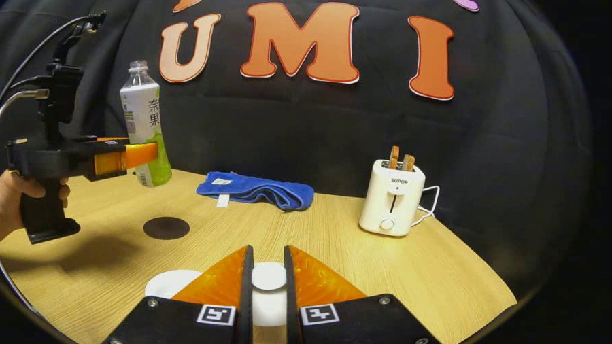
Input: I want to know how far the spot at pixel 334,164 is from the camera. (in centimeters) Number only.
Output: 63.8
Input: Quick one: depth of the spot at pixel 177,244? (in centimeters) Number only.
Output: 32.0
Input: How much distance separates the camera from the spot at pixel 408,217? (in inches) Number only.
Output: 16.4
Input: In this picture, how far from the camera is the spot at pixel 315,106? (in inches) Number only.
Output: 23.0
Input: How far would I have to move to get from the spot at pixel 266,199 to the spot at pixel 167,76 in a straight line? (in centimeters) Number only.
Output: 63.5
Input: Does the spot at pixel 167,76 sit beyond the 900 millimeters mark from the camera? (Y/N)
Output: N.
